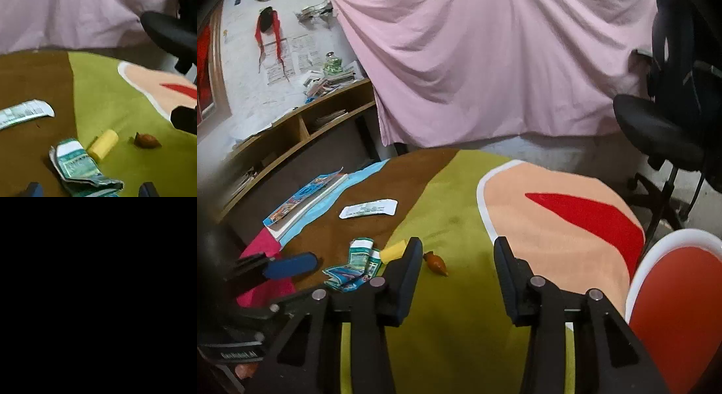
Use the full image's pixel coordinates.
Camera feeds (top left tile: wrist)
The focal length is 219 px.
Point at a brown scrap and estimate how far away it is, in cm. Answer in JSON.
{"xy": [147, 140], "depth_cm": 18.7}
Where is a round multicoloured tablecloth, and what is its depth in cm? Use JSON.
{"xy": [3, 169], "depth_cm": 14.2}
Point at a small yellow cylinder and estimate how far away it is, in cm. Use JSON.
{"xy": [104, 143], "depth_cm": 17.8}
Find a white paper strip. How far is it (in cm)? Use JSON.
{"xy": [11, 122], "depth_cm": 17.7}
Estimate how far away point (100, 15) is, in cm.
88.0
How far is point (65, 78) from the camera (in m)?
0.241
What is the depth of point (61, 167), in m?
0.148
